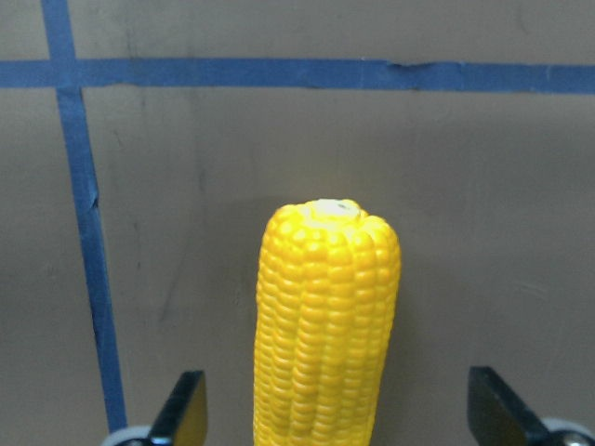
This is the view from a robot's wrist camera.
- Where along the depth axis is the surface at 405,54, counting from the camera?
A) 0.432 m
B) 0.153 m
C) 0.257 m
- B)
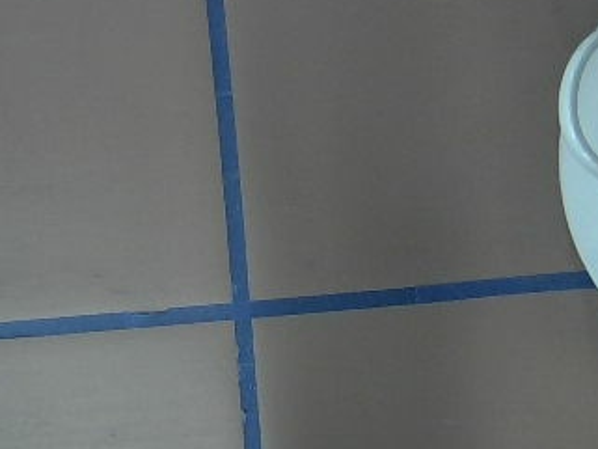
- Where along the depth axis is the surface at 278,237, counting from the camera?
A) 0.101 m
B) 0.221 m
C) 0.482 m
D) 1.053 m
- C)
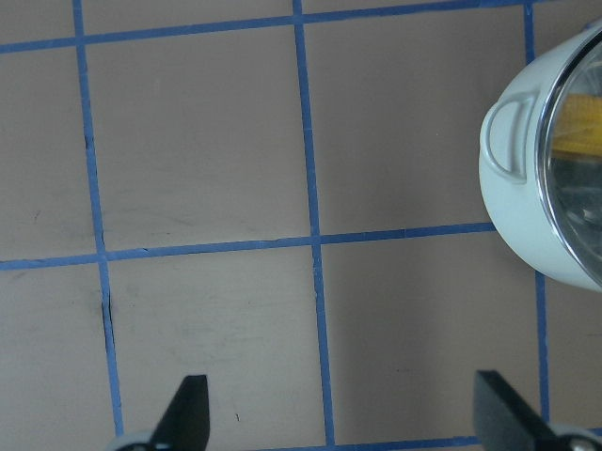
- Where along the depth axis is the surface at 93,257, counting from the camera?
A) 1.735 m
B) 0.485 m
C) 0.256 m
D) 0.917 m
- B)
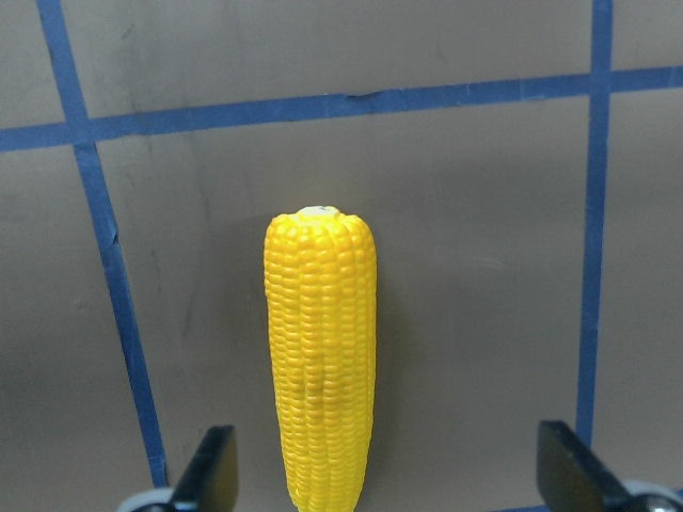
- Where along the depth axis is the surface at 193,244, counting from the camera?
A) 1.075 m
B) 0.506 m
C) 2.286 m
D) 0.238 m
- D)
